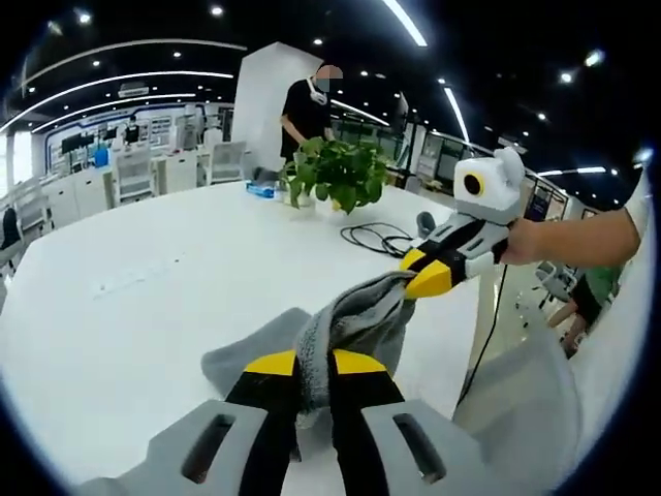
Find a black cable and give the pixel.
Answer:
(377, 238)

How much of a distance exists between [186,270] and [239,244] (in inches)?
6.43

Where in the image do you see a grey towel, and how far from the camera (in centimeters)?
[351, 322], 13.7 centimeters

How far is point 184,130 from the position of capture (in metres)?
2.554

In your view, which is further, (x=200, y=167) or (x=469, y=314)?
(x=200, y=167)

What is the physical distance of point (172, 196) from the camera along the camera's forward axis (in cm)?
78.7

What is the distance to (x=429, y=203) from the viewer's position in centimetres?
148.2

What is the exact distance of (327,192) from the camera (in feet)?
2.236

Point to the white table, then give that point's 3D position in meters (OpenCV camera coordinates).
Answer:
(155,279), at (-0.352, 0.057, 0.356)

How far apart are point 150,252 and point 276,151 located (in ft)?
9.407

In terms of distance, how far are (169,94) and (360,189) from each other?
633.0 centimetres

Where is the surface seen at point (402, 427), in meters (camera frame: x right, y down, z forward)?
(0.025, 0.056, 0.050)

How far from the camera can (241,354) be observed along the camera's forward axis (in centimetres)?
26.4

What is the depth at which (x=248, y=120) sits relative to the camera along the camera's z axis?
9.790 ft

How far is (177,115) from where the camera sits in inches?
154.96

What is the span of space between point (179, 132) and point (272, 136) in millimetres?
1568

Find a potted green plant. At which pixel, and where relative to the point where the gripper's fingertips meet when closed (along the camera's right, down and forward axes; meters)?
(336,171), offset (0.041, -0.309, 0.540)

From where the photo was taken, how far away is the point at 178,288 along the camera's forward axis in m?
0.353

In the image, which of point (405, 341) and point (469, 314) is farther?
point (469, 314)

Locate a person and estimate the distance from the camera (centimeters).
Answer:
[308,103], 144.2 centimeters

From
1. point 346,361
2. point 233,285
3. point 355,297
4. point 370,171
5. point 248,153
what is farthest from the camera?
point 248,153

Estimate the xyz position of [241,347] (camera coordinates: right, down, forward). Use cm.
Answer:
(-11.9, 13.7, 27.8)
